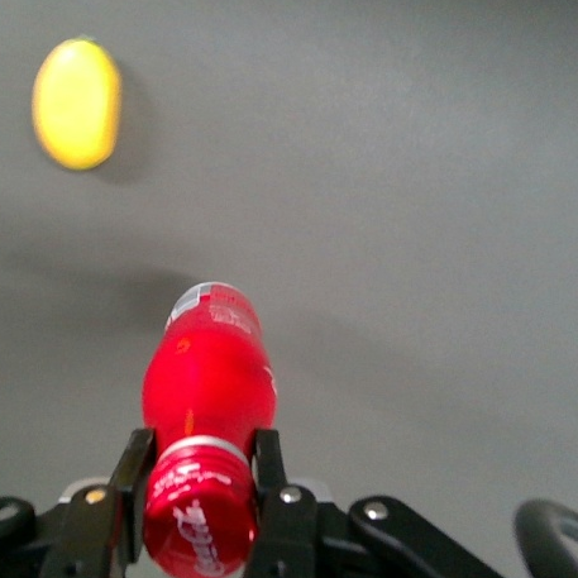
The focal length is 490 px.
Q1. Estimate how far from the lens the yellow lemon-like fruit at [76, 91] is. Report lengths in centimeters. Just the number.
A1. 31.9

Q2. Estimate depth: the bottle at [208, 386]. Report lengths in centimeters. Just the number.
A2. 15.0

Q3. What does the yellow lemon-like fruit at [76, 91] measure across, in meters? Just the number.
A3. 0.058

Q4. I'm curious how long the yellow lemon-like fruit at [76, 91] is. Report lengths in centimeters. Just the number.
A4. 8.4

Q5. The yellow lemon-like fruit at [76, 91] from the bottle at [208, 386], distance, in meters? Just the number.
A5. 0.251

